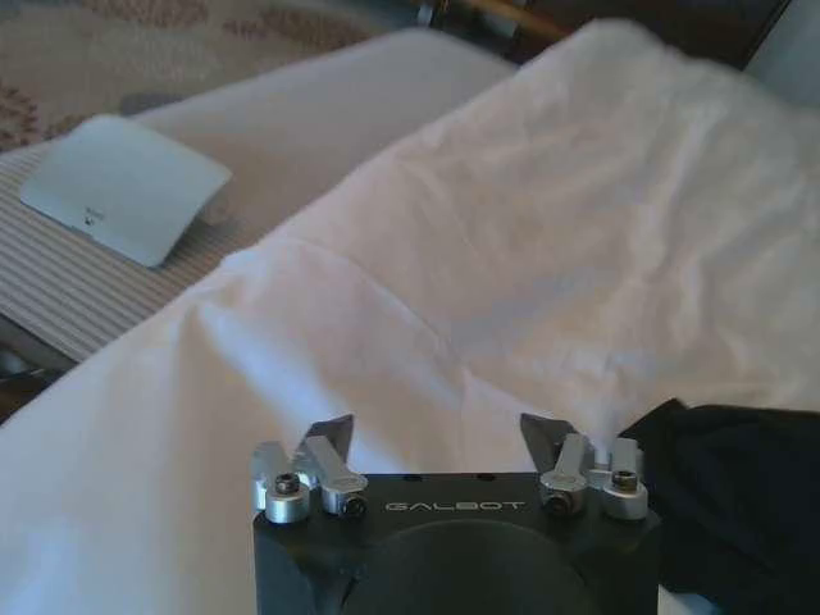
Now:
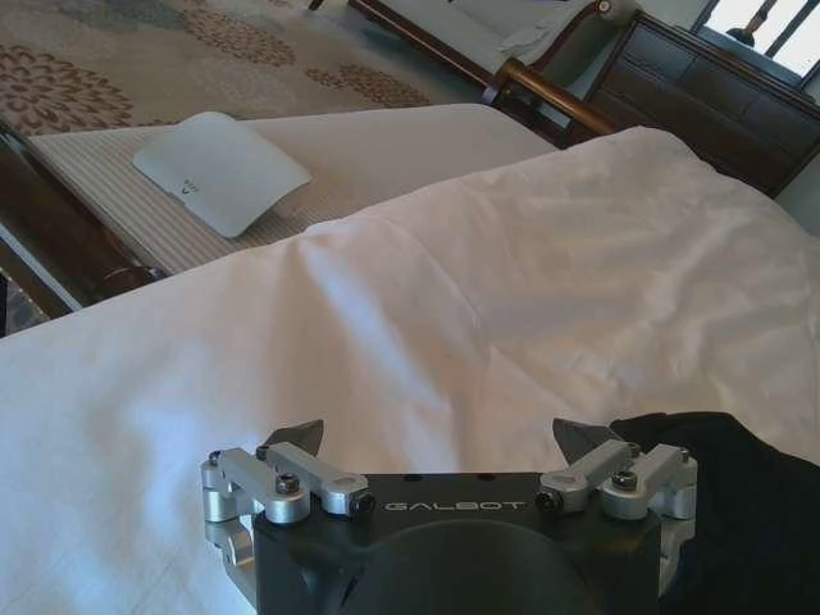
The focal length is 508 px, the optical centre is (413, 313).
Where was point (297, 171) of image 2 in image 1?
[213, 169]
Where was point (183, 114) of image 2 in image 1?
[96, 105]
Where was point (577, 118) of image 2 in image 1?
[523, 25]
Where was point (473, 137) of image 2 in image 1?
[414, 73]
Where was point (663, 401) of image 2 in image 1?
[671, 382]
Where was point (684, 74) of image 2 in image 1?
out of view
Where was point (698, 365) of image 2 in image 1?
[702, 320]
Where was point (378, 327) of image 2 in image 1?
[315, 400]
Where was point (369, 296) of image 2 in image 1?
[298, 360]
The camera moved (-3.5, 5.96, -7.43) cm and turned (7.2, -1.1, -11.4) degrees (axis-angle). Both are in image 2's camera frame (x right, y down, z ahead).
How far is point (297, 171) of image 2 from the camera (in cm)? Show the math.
In image 1: (213, 169)
Lens distortion: small
With the camera's turn undone = (213, 169) rotated by (-7.2, 1.1, 11.4) degrees = (255, 202)
Shift in x = 255 − 297 = -42 px
Pixels from centre = 255 − 413 = -158 px
Depth = (focal length × move right − pixels from centre × move ahead) ÷ shift = (508 × (-3.5) − (-158) × (-7.43)) ÷ (-42) = (-1778 − 1173.94) ÷ (-42) = -2951.94 ÷ (-42) = 70.3 cm
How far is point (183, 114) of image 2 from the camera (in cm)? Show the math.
In image 1: (96, 105)
Lens distortion: small
With the camera's turn undone = (96, 105) rotated by (-7.2, 1.1, 11.4) degrees = (162, 124)
Shift in x = 162 − 183 = -21 px
Pixels from centre = 162 − 413 = -251 px
Depth = (focal length × move right − pixels from centre × move ahead) ÷ shift = (508 × (-3.5) − (-251) × (-7.43)) ÷ (-21) = (-1778 − 1864.93) ÷ (-21) = -3642.93 ÷ (-21) = 173.5 cm
